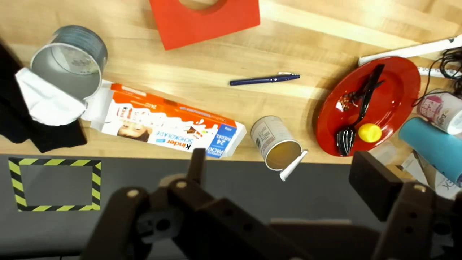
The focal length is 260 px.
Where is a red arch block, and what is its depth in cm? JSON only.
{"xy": [188, 26], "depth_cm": 37.6}
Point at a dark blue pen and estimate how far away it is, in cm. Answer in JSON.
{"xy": [284, 76], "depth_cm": 51.2}
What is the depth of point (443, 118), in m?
0.62
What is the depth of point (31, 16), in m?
0.35
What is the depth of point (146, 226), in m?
0.11
